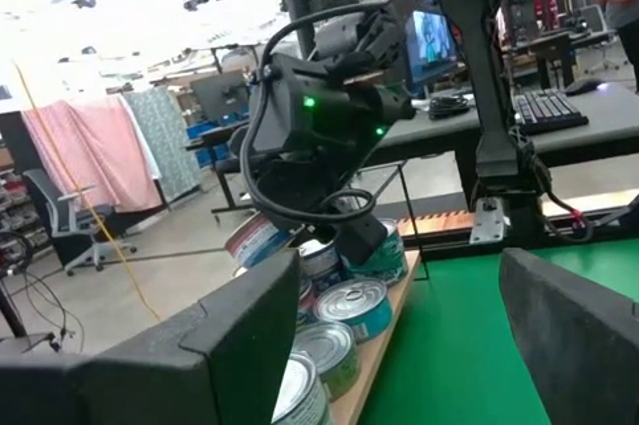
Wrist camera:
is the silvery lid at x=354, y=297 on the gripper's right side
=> No.
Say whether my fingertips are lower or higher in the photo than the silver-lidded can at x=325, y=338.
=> In the photo, the fingertips appear higher than the silver-lidded can at x=325, y=338.
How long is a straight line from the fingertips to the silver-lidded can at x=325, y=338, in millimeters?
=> 337 millimeters from the fingertips.
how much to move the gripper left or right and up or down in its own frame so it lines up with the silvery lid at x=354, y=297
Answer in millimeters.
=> It's 21 millimeters left and 222 millimeters down.
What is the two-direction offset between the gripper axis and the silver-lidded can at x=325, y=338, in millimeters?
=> Move 48 millimeters left and 223 millimeters down.
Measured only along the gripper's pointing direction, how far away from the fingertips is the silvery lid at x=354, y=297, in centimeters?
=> 31.6 centimeters forward.
